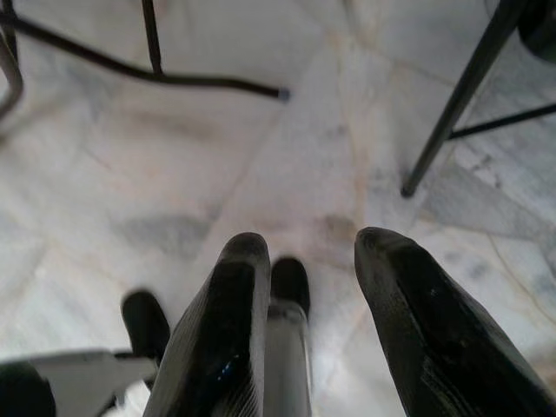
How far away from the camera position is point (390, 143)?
0.652 meters

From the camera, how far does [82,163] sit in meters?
0.704

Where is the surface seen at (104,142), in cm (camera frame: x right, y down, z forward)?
(-34.9, -13.3, 70.5)

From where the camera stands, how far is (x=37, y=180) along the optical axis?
27.95 inches

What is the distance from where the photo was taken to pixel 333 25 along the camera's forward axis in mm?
691

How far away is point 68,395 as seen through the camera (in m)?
0.381

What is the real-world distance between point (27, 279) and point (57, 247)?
86 millimetres

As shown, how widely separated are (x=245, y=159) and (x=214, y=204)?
0.344ft

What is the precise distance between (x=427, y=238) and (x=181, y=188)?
0.467m

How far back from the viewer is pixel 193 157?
2.239 ft

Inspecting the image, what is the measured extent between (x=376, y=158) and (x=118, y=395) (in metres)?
0.553

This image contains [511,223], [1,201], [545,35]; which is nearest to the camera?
[545,35]

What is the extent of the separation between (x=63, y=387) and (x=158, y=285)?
11.28 inches

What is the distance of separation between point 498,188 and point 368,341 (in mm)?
360

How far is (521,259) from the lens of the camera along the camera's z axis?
2.016 ft

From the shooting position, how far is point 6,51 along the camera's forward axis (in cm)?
47.8

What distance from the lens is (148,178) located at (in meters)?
0.686

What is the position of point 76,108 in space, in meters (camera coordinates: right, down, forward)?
(-0.416, -0.207, 0.723)

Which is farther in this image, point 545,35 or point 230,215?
point 230,215

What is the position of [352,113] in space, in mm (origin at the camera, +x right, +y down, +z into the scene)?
(142, -180, 665)

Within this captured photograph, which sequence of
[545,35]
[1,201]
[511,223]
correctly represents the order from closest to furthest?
[545,35] → [511,223] → [1,201]

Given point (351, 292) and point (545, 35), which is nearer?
point (545, 35)
